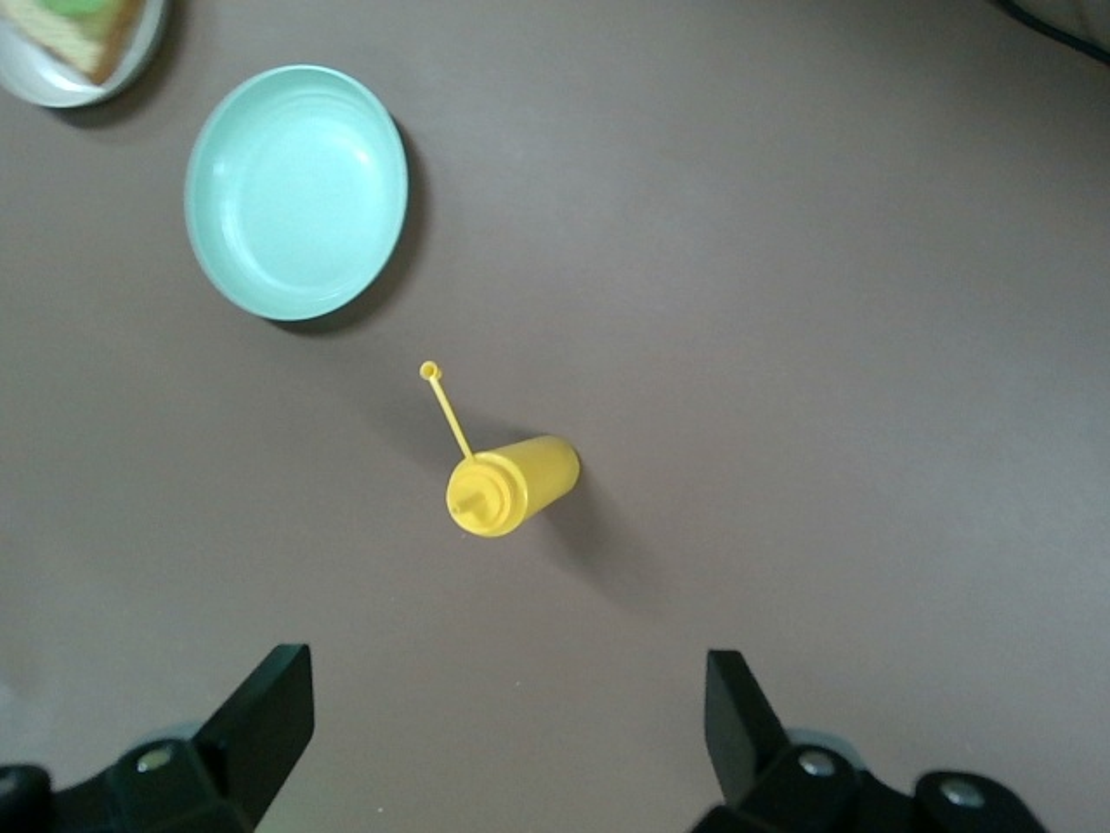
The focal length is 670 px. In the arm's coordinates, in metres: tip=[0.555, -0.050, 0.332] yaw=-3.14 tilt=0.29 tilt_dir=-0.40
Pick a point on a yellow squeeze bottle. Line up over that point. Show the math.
Yellow squeeze bottle: pixel (498, 486)
Where the gripper would land: (661, 498)
Gap right in the picture ≈ -0.072 m
Gap up in the picture ≈ 0.022 m
Picture right, in the arm's axes = (cos(yaw), sin(yaw)) = (cos(-3.14), sin(-3.14)) = (-1.000, -0.002)
Picture up, in the arm's axes = (-sin(yaw), cos(yaw)) = (0.002, -1.000)
Move = gap right * picture right + gap up * picture up = -0.072 * (-1.000, -0.002) + 0.022 * (0.002, -1.000) = (0.072, -0.022) m
New position = tip + move = (0.555, -0.050) + (0.072, -0.022) = (0.627, -0.072) m
Length of the move = sqrt(0.072^2 + (-0.022)^2) = 0.075 m
Lined up before moving (within 0.02 m)? 0.075 >= 0.02, so no
